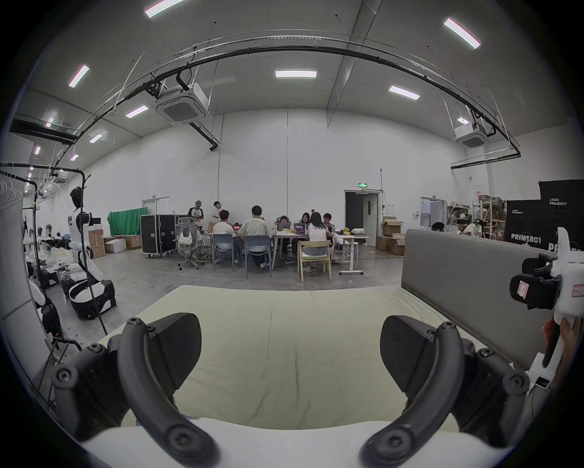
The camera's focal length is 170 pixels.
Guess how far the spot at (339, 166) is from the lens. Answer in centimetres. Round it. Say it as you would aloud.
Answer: Five hundred ninety-six centimetres.
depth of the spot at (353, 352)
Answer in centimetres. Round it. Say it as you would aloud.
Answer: Sixty-four centimetres.
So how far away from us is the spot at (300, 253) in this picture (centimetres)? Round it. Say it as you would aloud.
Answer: Three hundred seven centimetres.
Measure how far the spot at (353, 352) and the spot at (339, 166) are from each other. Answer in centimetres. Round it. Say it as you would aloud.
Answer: Six hundred thirty-one centimetres.
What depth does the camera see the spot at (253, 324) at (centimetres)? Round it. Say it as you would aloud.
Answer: Eighty-eight centimetres.
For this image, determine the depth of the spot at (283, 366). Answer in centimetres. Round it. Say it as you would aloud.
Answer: Fifty-seven centimetres.
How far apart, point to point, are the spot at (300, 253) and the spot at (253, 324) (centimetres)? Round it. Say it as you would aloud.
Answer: Two hundred twenty-three centimetres.
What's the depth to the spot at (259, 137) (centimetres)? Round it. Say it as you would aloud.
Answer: Five hundred eighty centimetres.
